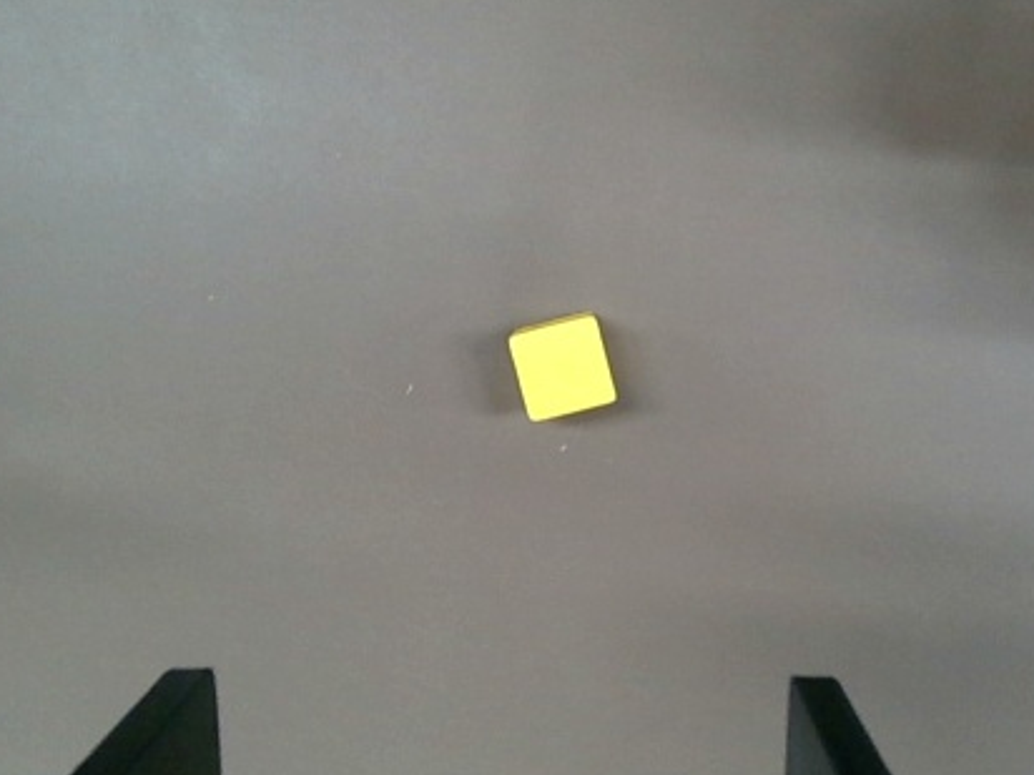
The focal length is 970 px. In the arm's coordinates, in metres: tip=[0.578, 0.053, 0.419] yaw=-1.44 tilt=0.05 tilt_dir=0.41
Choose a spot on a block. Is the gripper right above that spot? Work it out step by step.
Block: at (560, 362)
Where the gripper would land: (560, 410)
Offset right in the image ≈ 0.000 m
Offset up in the image ≈ 0.026 m
Image right, in the arm's axes = (cos(yaw), sin(yaw)) = (cos(-1.44), sin(-1.44)) = (0.130, -0.991)
Image up, in the arm's axes = (-sin(yaw), cos(yaw)) = (0.991, 0.130)
Move = offset right * image right + offset up * image up = 0.000 * (0.130, -0.991) + 0.026 * (0.991, 0.130) = (0.026, 0.003) m
Goal = tip + move = (0.578, 0.053) + (0.026, 0.003) = (0.604, 0.056) m
Length of the move = sqrt(0.026^2 + 0.003^2) = 0.026 m
Lined up (within 0.02 m)? 0.026 >= 0.02, so no
